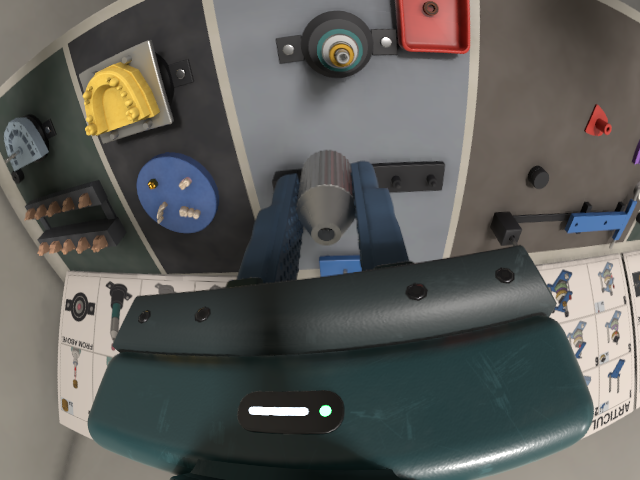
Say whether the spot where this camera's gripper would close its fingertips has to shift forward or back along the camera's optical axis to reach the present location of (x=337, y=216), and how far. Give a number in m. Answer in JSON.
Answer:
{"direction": "back", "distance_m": 0.033}

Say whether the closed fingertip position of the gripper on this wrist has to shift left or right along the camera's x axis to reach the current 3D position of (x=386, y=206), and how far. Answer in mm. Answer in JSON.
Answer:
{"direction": "right", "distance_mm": 21}

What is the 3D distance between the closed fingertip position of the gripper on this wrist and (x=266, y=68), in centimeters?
15.3

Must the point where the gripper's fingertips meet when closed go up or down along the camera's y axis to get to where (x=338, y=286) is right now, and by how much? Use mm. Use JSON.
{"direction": "down", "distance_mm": 39}

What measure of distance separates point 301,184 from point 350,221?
30 millimetres

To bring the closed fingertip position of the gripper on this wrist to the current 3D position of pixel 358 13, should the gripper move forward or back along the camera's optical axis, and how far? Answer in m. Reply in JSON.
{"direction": "forward", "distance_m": 0.042}

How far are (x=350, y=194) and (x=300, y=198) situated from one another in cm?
2.2

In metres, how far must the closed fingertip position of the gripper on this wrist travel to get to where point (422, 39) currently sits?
0.17

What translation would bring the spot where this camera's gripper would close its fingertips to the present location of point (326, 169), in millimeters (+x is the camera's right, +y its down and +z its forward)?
(-1, -4, -17)

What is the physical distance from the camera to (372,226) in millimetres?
98

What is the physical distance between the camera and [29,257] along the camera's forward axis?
14.68 inches

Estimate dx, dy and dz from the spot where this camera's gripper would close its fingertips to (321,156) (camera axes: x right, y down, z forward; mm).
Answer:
(-3, -14, -5)

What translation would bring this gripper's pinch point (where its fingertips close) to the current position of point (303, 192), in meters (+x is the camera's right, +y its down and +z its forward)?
(-0.011, 0.008, -0.023)

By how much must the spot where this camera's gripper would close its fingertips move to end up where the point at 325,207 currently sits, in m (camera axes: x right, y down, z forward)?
(-0.002, 0.016, -0.032)

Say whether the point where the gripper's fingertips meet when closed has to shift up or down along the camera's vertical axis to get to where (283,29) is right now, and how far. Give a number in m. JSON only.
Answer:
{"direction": "up", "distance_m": 0.148}

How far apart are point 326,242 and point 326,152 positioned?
5.3 centimetres

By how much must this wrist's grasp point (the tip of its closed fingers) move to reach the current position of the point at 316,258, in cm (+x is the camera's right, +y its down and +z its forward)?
(-0.8, 5.2, 22.4)

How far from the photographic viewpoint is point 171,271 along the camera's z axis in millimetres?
405

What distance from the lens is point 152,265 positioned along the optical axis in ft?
1.31

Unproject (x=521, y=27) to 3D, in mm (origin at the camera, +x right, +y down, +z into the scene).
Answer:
(186, -196, 177)
